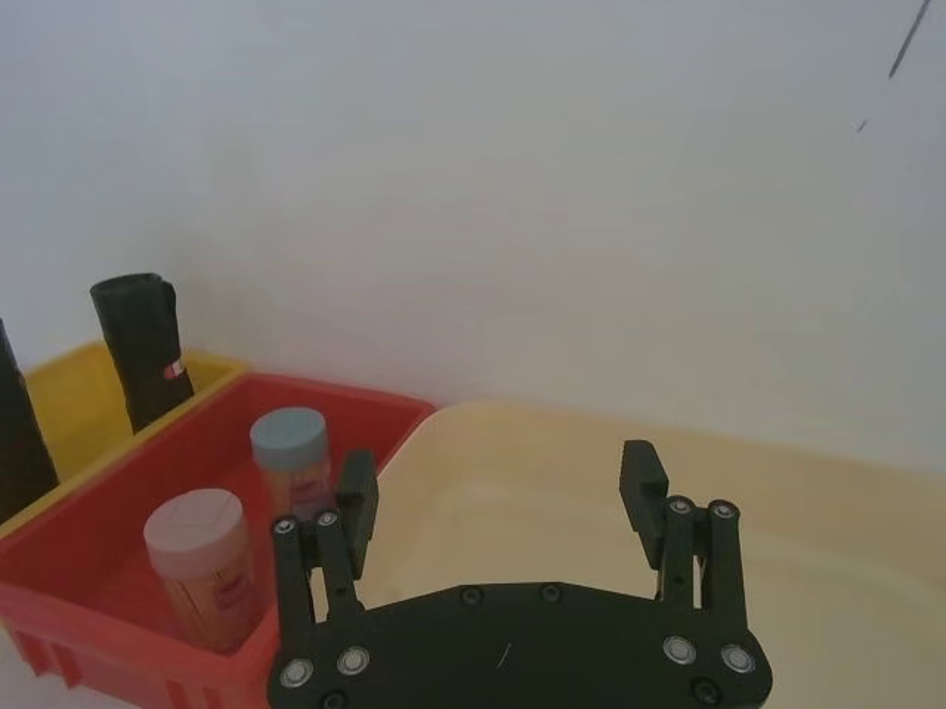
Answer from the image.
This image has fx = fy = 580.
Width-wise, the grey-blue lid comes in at 0.048 m.
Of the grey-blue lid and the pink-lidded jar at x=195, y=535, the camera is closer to the pink-lidded jar.
